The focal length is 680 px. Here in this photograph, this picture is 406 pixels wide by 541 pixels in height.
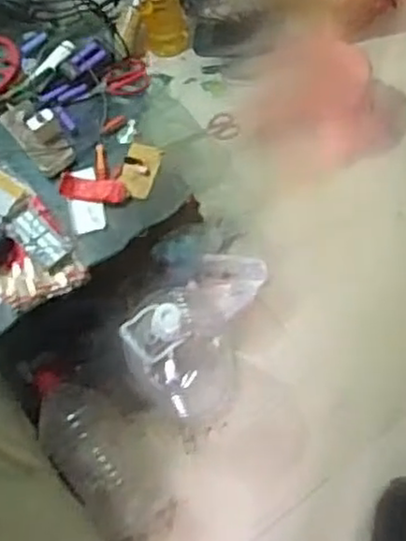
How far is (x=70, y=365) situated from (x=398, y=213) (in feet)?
2.746

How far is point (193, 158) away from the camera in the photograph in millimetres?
1682

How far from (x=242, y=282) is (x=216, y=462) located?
38.2 centimetres

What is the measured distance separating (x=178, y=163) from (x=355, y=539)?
93.0 centimetres

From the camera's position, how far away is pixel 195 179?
1.691 meters

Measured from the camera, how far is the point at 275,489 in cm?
144.3

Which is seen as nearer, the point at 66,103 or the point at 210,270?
the point at 66,103

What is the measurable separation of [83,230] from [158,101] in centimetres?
64.0

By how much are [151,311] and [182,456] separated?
1.348ft

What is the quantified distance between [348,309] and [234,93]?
0.691 meters

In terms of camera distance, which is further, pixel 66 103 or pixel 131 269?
pixel 131 269

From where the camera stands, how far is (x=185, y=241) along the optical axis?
1585 mm

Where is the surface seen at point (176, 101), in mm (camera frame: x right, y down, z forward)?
(-72, -453, 1782)

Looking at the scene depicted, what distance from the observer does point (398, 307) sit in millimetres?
1552

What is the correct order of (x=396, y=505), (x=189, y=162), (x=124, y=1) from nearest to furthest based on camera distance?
(x=396, y=505) → (x=189, y=162) → (x=124, y=1)

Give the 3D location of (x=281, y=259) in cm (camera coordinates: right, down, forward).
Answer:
(18.1, -2.6, 157.0)

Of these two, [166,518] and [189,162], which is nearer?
[166,518]

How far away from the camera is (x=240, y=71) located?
1978 millimetres

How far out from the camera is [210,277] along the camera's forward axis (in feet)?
4.997

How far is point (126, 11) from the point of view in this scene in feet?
5.897

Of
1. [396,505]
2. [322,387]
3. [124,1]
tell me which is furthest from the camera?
[124,1]

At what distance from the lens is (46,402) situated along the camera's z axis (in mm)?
1410

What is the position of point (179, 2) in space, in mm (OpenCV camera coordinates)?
(-67, -745, 1823)
